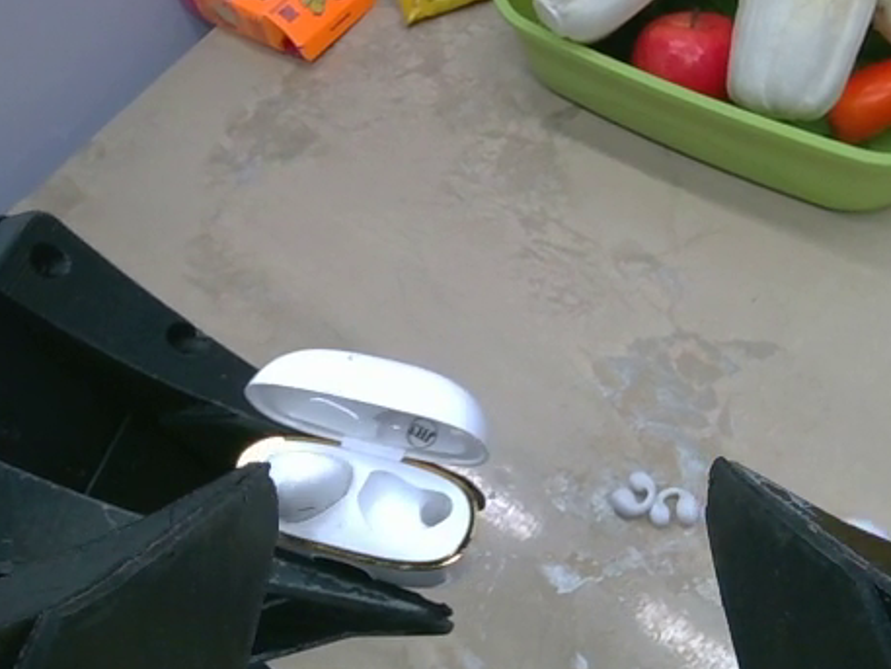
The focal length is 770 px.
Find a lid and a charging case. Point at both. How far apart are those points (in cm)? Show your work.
Lid: at (379, 404), depth ≈ 15.3 cm
Charging case: at (371, 492), depth ≈ 16.3 cm
Difference across the image ≈ 1.9 cm
Depth difference = 16.3 - 15.3 = 1.0 cm
Distance = √(difference across the image² + depth difference²) = √(1.9² + 1.0²) = 2.1 cm
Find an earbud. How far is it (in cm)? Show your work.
Pixel: (622, 500)
Edge pixels: (618, 515), (652, 480)
Span in pixels = √((652 - 618)² + (515 - 480)²) = 49 px
Actual span ≈ 2.8 cm
Distance = focal length × actual span / span in pixels = 770 × 2.8 / 49 = 44.0 cm
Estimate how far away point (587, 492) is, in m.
0.460
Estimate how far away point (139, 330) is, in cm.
17.3
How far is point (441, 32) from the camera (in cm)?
65.2
